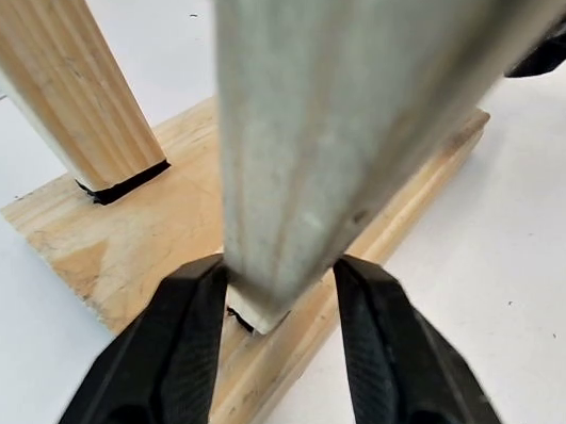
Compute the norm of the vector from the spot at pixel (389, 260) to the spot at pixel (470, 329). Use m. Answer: Around 0.05 m
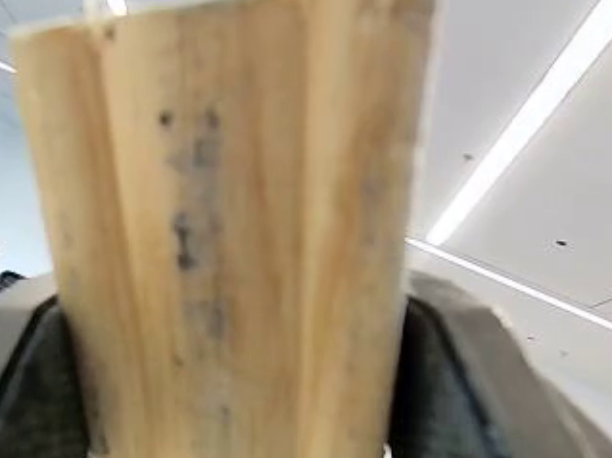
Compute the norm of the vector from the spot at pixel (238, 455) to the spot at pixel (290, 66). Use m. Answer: Around 0.05 m
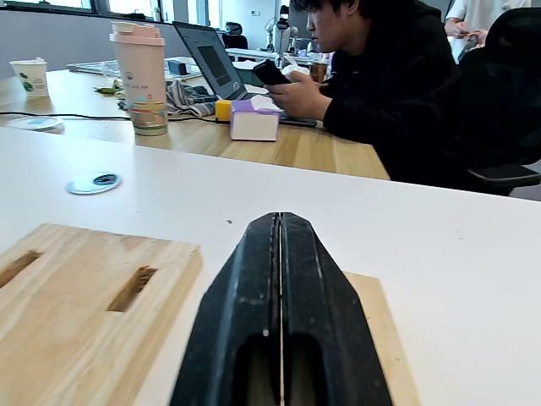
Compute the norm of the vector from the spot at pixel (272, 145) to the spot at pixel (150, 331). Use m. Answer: Around 0.49 m
